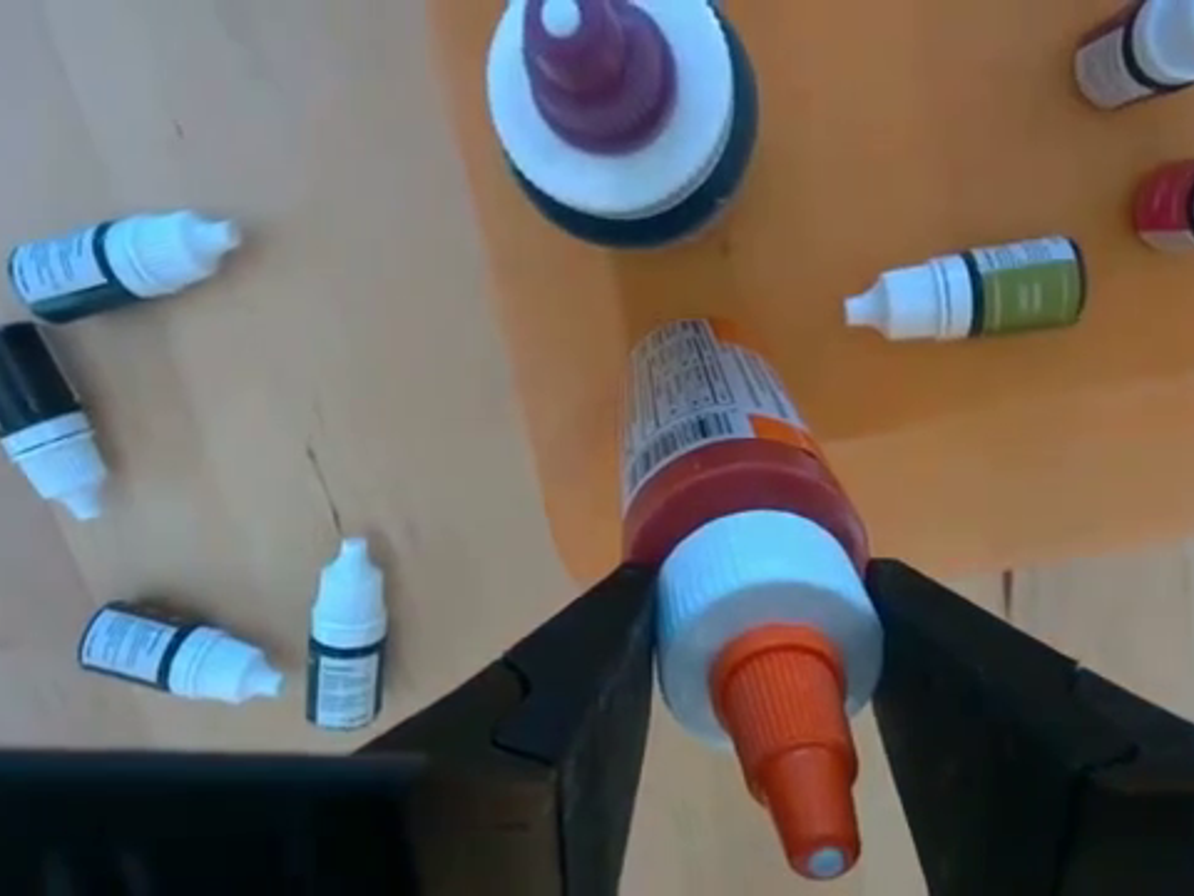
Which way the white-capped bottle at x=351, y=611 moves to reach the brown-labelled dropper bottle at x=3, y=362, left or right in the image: left.
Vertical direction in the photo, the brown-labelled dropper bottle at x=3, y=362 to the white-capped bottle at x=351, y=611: down.
